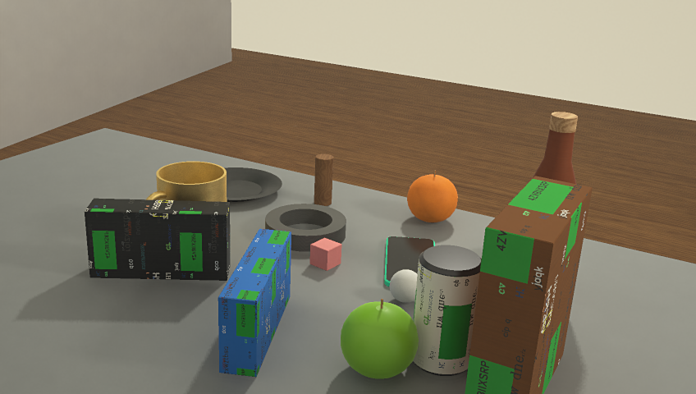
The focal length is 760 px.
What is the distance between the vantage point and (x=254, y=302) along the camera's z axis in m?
0.737

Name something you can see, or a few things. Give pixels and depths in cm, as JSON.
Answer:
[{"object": "box", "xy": [158, 239], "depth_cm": 93.1}, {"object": "cylinder", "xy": [323, 180], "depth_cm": 118.4}]

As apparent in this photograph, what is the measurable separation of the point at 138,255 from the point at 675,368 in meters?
0.631

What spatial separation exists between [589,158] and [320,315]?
353.7cm

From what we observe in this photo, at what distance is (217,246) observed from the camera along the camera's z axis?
93.8 centimetres

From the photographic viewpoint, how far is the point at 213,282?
95.0cm

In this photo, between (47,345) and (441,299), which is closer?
(441,299)

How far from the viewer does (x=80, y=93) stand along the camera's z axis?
4.357 m

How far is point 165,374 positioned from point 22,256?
34.4 cm

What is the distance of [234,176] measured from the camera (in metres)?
1.284

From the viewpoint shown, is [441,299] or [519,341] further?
[441,299]

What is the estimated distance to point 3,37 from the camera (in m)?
3.729

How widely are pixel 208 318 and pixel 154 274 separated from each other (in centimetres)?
12.0

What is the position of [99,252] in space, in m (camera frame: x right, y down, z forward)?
(-0.304, 0.068, 0.933)

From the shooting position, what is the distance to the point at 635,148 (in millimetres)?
4369

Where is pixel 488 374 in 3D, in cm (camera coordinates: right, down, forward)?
(12.9, 16.3, 69.8)

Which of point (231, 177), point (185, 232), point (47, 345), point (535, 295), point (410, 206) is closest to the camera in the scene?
point (535, 295)

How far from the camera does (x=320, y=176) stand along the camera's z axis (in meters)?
1.183
